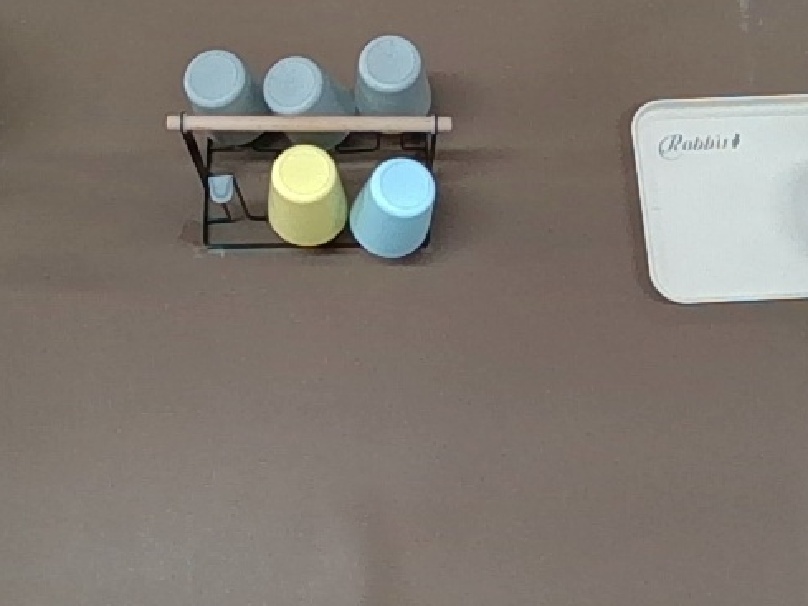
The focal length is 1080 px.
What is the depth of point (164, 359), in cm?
106.8
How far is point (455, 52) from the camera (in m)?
1.179
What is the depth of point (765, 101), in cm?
114.8
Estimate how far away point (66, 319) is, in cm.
108.2
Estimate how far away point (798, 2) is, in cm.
119.0
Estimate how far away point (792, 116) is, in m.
1.145
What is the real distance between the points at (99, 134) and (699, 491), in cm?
70.4
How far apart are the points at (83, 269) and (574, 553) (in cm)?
55.6
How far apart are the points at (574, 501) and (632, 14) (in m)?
0.531
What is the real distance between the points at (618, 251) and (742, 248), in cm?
12.6
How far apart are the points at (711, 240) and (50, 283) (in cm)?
67.7
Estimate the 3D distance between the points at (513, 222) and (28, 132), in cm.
52.3
